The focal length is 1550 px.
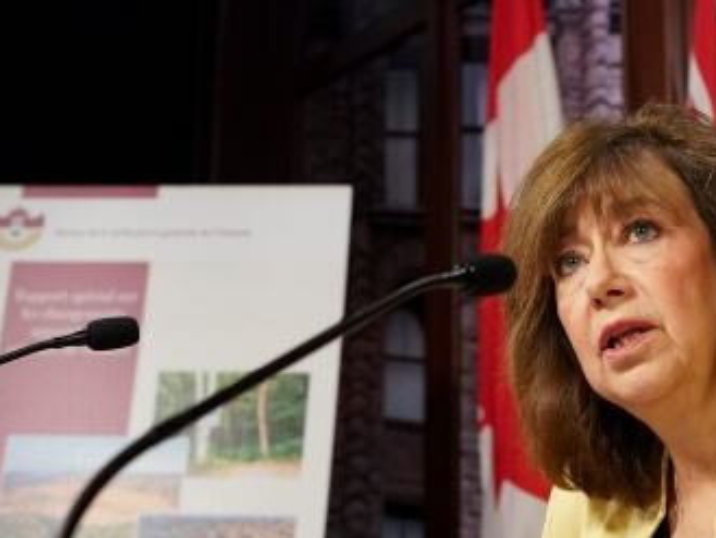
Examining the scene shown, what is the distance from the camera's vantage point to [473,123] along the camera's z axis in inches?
199

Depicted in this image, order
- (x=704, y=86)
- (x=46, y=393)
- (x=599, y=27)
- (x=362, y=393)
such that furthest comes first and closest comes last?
(x=362, y=393) > (x=599, y=27) > (x=46, y=393) > (x=704, y=86)

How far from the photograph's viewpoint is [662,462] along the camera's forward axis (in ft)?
5.88

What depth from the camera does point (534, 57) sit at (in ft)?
12.6

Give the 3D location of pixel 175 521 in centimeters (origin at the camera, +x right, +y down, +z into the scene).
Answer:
(-41, 57, 353)

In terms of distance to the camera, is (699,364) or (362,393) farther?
(362,393)

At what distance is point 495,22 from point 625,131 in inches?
89.3

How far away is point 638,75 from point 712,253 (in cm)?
186

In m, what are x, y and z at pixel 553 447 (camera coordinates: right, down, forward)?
(0.23, 0.21, 1.83)

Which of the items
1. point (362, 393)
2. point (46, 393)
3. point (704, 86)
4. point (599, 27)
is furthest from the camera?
point (362, 393)

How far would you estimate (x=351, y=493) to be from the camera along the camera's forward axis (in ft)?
18.0

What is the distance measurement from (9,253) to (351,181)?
2041 mm

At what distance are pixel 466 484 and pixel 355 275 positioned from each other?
1.27 meters

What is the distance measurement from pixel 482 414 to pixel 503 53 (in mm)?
922

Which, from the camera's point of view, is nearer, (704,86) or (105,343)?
(105,343)

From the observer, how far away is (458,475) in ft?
15.4

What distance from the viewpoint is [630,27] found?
11.6 feet

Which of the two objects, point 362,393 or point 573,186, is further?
point 362,393

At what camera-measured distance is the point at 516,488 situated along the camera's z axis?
3530 millimetres

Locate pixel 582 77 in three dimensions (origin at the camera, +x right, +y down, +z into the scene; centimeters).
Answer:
(67, -58, 463)

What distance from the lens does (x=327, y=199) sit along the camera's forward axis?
3829 mm

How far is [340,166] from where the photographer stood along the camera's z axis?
228 inches

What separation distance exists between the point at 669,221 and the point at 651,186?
0.05 meters
